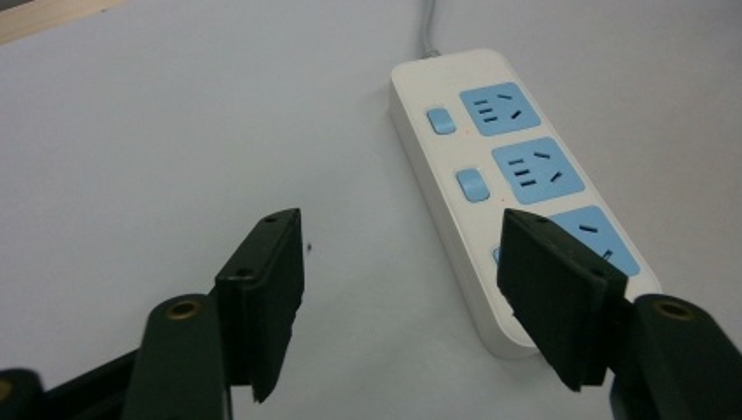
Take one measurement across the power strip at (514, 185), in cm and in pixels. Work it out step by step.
Actual size ≈ 7.5 cm
Edge pixels: (436, 224), (573, 156)
Apparent size = √((573 − 436)² + (224 − 156)²) = 153 px
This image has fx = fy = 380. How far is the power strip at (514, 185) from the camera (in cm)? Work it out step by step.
Depth = focal length × actual size ÷ apparent size = 380 × 7.5 ÷ 153 = 18.6 cm
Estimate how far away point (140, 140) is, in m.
0.23
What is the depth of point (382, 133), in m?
0.23
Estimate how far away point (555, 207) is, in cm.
17.1
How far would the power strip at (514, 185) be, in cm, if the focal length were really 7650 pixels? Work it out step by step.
Depth = focal length × actual size ÷ apparent size = 7650 × 7.5 ÷ 153 = 375.0 cm
